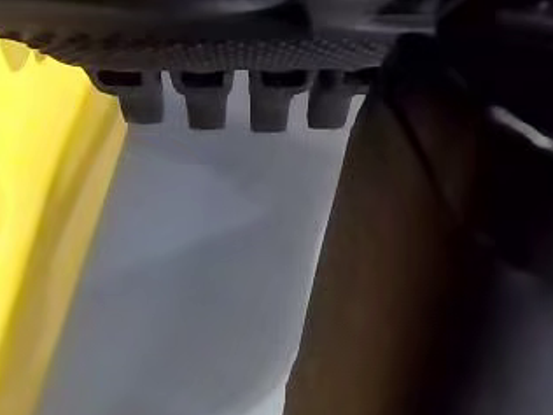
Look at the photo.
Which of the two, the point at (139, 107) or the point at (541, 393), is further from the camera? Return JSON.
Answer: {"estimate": "point at (139, 107)"}
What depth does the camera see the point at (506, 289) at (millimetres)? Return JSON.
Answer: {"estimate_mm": 46}
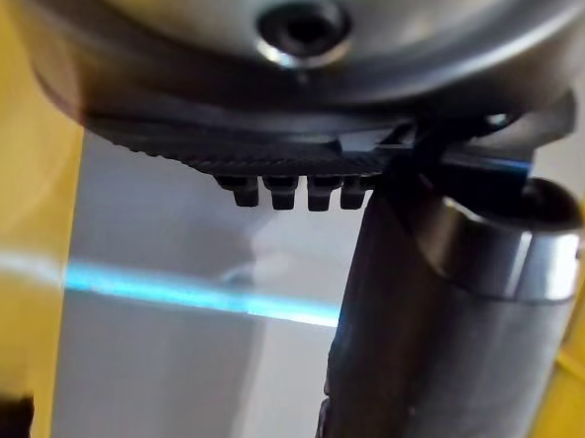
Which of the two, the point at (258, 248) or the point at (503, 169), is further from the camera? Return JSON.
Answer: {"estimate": "point at (258, 248)"}
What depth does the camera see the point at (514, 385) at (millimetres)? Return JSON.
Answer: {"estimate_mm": 47}
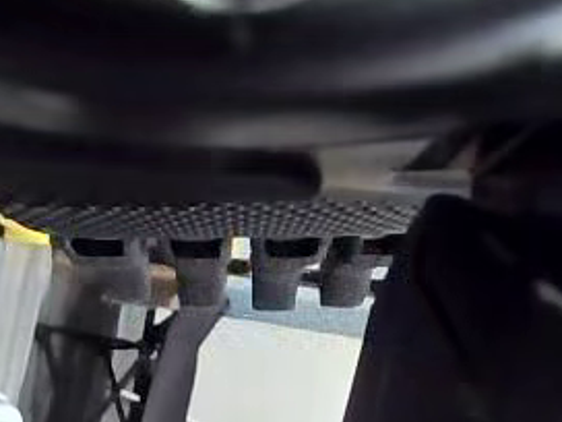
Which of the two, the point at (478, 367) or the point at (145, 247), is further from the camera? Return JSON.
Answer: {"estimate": "point at (145, 247)"}
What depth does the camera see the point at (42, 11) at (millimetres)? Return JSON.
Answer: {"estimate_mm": 49}
